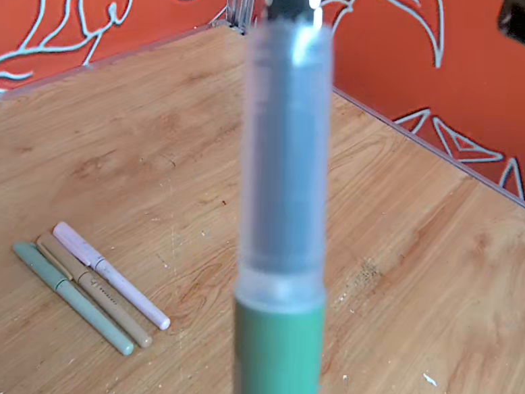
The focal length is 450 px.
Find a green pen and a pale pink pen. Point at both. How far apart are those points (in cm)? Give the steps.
Green pen: pixel (28, 249), depth: about 38.8 cm
Pale pink pen: pixel (64, 232), depth: about 40.3 cm
Offset in the image plane: about 2.8 cm
Depth offset = 40.3 - 38.8 = 1.5 cm
Distance = sqrt(offset in the image plane^2 + depth offset^2) = sqrt(2.8^2 + 1.5^2) = 3.2 cm
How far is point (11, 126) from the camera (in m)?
0.50
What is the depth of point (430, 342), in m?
0.41
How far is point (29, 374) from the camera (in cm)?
32.8
